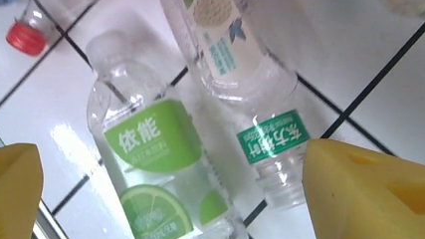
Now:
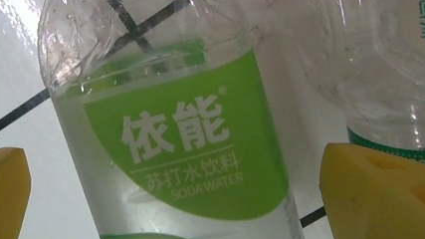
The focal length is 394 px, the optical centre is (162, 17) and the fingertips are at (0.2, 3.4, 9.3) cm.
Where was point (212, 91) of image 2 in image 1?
[150, 115]
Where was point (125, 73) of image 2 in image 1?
[118, 117]
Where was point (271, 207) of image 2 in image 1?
[186, 164]
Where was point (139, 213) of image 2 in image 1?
[131, 177]
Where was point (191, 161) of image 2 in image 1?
[147, 147]
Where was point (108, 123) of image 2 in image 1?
[113, 138]
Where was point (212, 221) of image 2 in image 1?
[160, 174]
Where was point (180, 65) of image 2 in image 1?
[138, 108]
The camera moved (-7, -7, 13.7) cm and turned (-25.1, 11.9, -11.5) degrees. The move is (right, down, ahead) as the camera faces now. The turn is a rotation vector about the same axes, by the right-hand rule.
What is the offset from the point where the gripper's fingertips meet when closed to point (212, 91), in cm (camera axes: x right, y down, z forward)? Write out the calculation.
Match in image 1: (150, 115)
Lens distortion: small
Corrected for the turn = (150, 115) rotated by (25.1, -11.9, 11.5) degrees = (64, -73)
Shift in y = -73 - 91 = -164 px
Pixels from centre = -73 - 17 = -90 px
Depth = (focal length * move down - pixels from centre * move ahead) / shift = (394 * (-7) - (-90) * 13.7) / (-164) = (-2758 - (-1233)) / (-164) = -1525 / (-164) = 9.3 cm
Right of the camera = (x - centre x) * depth / focal length = (212 - 162) * 9.3 / 394 = 1.2 cm
Down from the camera = (y - centre y) * depth / focal length = (91 - 17) * 9.3 / 394 = 1.7 cm
Offset = (right, down, depth) - fingertips = (1.2, 1.7, 9.3) - (0.2, 3.4, 9.3) = (1.0, -1.7, 0.0) cm
Is that point where the fingertips would close? maybe
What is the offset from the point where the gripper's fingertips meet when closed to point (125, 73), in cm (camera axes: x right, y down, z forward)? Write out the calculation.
Match in image 1: (118, 117)
Lens distortion: small
Corrected for the turn = (118, 117) rotated by (25.1, -11.9, 11.5) degrees = (30, -77)
Shift in y = -77 - 73 = -150 px
Pixels from centre = -77 - 17 = -94 px
Depth = (focal length * move down - pixels from centre * move ahead) / shift = (394 * (-7) - (-94) * 13.7) / (-150) = (-2758 - (-1287.8)) / (-150) = -1470.2 / (-150) = 9.8 cm
Right of the camera = (x - centre x) * depth / focal length = (125 - 162) * 9.8 / 394 = -0.9 cm
Down from the camera = (y - centre y) * depth / focal length = (73 - 17) * 9.8 / 394 = 1.4 cm
Offset = (right, down, depth) - fingertips = (-0.9, 1.4, 9.8) - (0.2, 3.4, 9.3) = (-1.1, -2.0, 0.5) cm
Is that point where the fingertips would close? maybe
